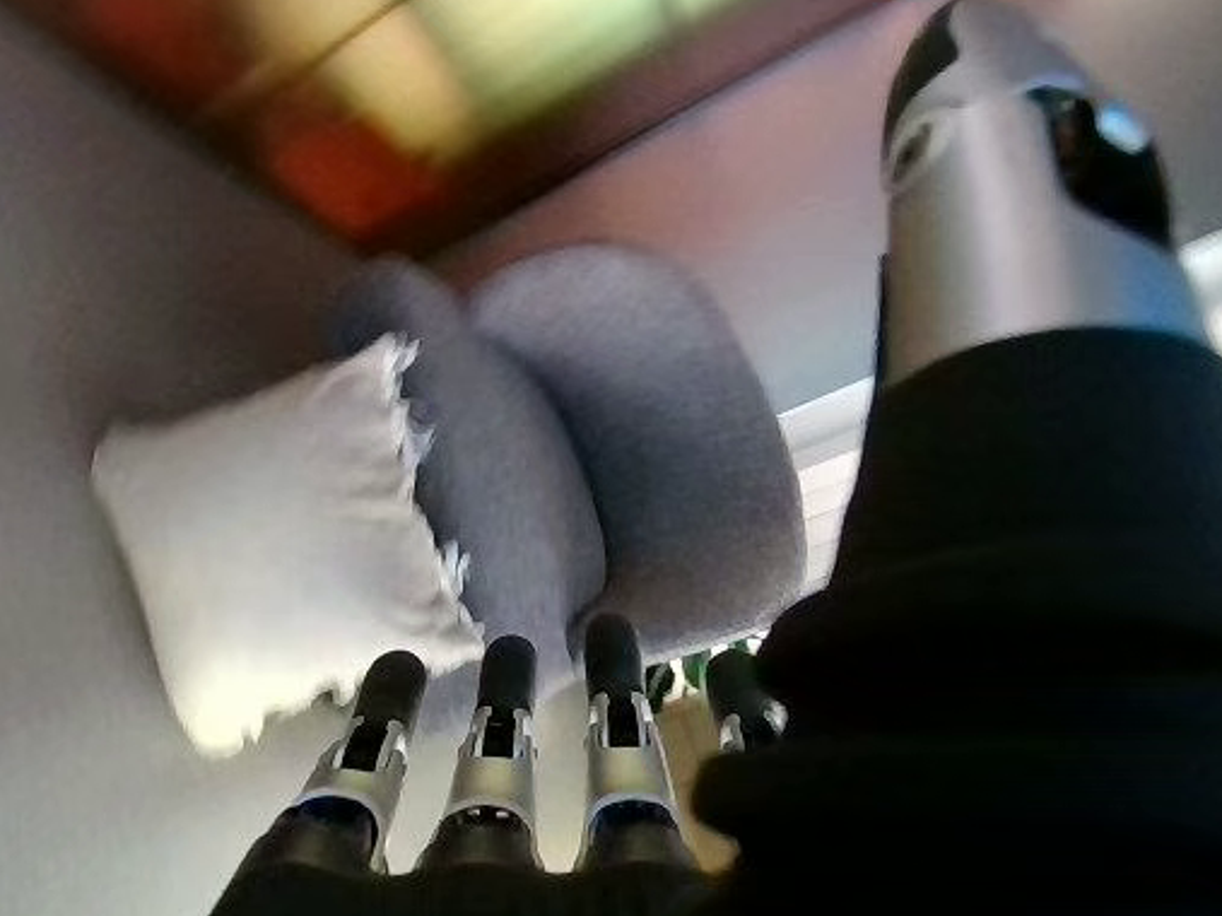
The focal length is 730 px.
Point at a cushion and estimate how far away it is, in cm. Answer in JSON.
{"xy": [268, 541], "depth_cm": 82.0}
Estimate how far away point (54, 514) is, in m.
0.857
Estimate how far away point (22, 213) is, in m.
0.958
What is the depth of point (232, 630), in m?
0.839
